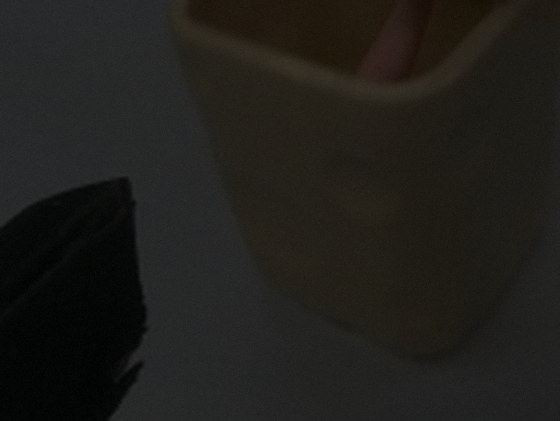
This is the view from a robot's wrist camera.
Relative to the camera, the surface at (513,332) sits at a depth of 235 millimetres.
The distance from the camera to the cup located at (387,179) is 171 millimetres.
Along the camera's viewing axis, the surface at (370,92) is 157 millimetres out.
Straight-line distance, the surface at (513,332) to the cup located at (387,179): 93 millimetres.
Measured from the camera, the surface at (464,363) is 232 millimetres away.
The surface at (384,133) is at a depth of 161 millimetres.
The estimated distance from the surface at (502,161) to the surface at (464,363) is 72 millimetres.
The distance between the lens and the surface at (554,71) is 200 millimetres.
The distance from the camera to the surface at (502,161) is 192 millimetres.
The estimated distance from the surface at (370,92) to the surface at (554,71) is 73 millimetres.
